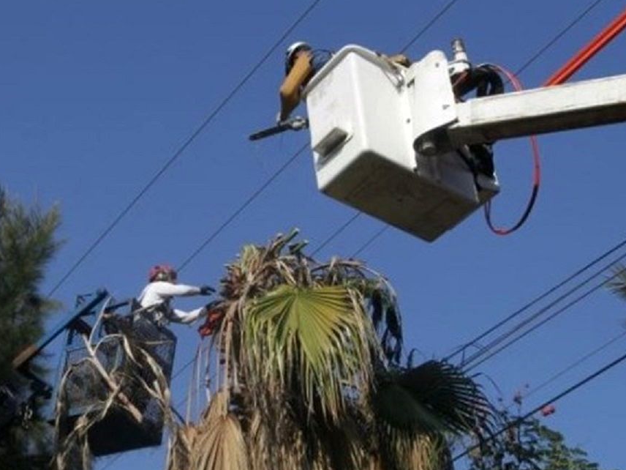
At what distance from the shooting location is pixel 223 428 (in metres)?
10.1

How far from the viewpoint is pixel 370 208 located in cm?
634

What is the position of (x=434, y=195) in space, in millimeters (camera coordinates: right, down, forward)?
(495, -160, 6347)

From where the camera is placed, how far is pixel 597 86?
6.10 m

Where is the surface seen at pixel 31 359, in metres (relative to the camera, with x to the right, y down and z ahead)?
(-2.65, 1.17, 14.54)

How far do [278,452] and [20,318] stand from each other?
24.2 ft

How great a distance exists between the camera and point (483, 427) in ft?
36.0

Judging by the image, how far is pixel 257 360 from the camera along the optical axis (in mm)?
9975

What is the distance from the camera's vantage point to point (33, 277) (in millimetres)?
16829

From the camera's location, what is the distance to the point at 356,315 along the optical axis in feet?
33.1

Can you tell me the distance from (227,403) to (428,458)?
1.41 meters

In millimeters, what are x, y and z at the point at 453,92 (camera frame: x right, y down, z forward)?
(596, -602, 6583)

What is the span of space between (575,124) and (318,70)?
1396 mm

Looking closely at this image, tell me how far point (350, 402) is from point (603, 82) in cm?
465

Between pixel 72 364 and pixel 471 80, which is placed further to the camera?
pixel 72 364

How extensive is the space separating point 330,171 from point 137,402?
6.15 metres

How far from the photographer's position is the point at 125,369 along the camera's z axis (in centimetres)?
1196

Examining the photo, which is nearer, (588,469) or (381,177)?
(381,177)

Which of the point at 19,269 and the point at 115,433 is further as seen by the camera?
the point at 19,269

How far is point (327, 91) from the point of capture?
6.63m

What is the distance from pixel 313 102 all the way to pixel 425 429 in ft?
14.2

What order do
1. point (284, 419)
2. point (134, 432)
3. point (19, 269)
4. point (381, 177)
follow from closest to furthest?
point (381, 177) < point (284, 419) < point (134, 432) < point (19, 269)

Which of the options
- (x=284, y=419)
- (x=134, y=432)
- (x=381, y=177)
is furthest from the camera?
(x=134, y=432)
